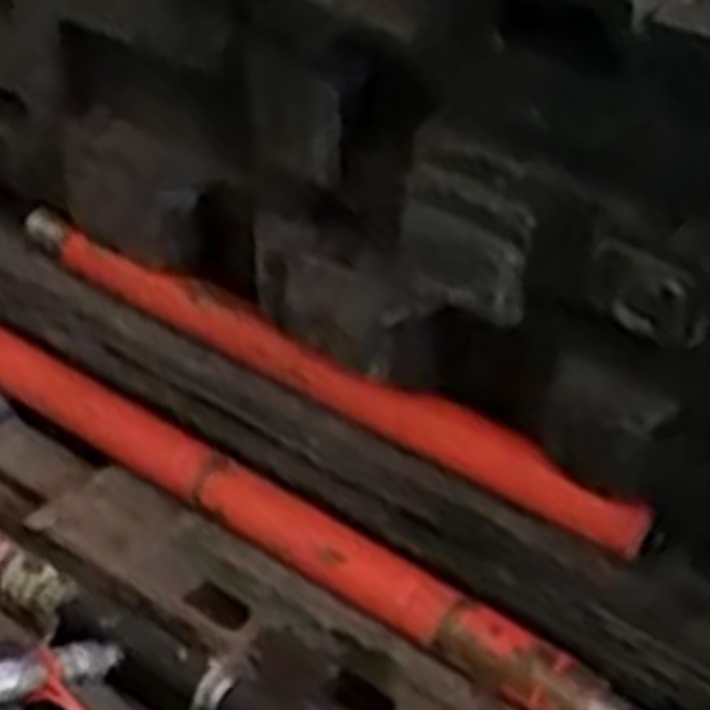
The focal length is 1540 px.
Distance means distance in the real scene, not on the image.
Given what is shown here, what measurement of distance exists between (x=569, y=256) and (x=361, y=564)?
25.4 centimetres

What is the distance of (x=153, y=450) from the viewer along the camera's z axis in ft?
3.492

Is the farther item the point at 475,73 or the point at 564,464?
the point at 564,464

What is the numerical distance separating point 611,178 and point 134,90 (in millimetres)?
402

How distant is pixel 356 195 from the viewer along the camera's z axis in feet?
3.114

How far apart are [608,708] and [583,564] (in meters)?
0.093

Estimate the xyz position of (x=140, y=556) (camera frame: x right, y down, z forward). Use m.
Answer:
(-0.149, 0.139, 1.054)

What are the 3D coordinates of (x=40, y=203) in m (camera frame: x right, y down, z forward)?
(-0.245, -0.117, 1.193)

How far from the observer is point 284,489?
3.393 feet

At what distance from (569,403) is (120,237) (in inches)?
15.11

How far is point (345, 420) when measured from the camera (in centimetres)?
103.5

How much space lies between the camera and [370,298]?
98.6cm

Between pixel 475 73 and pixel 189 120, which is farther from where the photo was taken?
pixel 189 120

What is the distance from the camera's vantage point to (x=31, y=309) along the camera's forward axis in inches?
46.83

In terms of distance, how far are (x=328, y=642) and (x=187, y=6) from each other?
1.372 ft

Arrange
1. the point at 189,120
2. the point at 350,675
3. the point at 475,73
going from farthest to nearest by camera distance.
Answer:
the point at 189,120 → the point at 350,675 → the point at 475,73

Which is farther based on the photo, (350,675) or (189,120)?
(189,120)

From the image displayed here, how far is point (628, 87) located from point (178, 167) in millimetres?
395

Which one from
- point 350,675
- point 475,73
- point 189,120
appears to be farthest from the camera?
point 189,120

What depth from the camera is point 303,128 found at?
963 mm

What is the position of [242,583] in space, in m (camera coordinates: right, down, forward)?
(-0.074, 0.150, 0.999)

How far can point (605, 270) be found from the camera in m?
0.825

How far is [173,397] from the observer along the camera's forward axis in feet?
3.663
